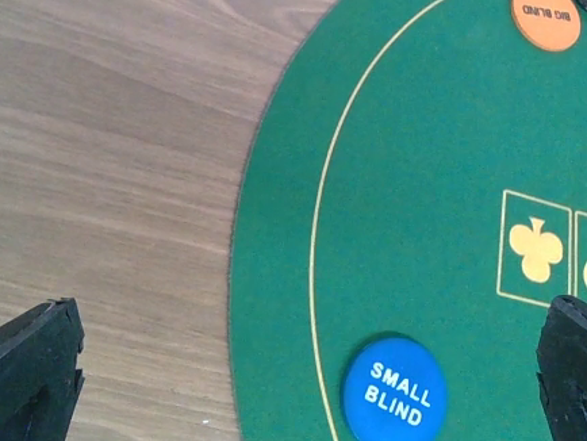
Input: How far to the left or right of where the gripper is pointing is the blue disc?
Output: 3.9 cm to the right
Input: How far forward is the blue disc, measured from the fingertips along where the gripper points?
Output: 8.7 cm
